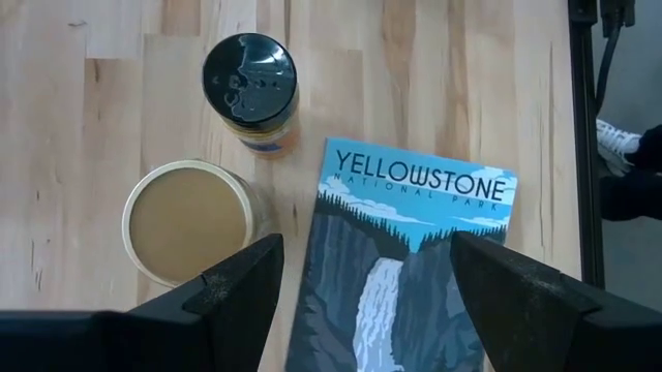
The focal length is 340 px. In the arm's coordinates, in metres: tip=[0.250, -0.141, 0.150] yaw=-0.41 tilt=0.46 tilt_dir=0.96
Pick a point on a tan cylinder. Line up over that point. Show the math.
Tan cylinder: pixel (191, 219)
Going straight down, the gripper lands at: (328, 233)
Error right in the picture ≈ -0.070 m
Error up in the picture ≈ 0.010 m
Picture right, in the arm's axes = (cos(yaw), sin(yaw)) = (cos(-0.41), sin(-0.41)) = (0.917, -0.399)
Picture up, in the arm's axes = (-sin(yaw), cos(yaw)) = (0.399, 0.917)
Move = error right × picture right + error up × picture up = -0.070 × (0.917, -0.399) + 0.010 × (0.399, 0.917) = (-0.060, 0.037) m
Goal = tip + move = (0.250, -0.141) + (-0.060, 0.037) = (0.190, -0.104) m
Length of the move = √((-0.060)² + 0.037²) = 0.070 m
Lined up before moving (within 0.02 m)? 0.070 ≥ 0.02, so no
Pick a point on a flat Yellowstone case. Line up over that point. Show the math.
Flat Yellowstone case: pixel (415, 257)
Going straight down, the gripper lands at: (328, 233)
Error right in the picture ≈ 0.068 m
Error up in the picture ≈ -0.019 m
Picture right, in the arm's axes = (cos(yaw), sin(yaw)) = (cos(-0.41), sin(-0.41)) = (0.917, -0.399)
Picture up, in the arm's axes = (-sin(yaw), cos(yaw)) = (0.399, 0.917)
Move = error right × picture right + error up × picture up = 0.068 × (0.917, -0.399) + (-0.019) × (0.399, 0.917) = (0.055, -0.045) m
Goal = tip + move = (0.250, -0.141) + (0.055, -0.045) = (0.305, -0.186) m
Length of the move = √(0.055² + (-0.045)²) = 0.071 m
Lined up before moving (within 0.02 m)? 0.071 ≥ 0.02, so no
